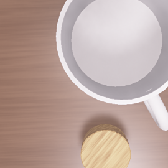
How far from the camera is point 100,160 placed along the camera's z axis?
0.287 meters

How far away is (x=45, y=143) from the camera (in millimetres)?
313

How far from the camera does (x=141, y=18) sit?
29.2 centimetres

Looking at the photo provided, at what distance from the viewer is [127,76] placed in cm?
29.8

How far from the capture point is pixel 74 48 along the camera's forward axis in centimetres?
29.8

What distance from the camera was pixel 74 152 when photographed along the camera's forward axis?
1.027ft

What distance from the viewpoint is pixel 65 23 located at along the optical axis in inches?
9.01

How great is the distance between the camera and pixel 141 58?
0.296 metres
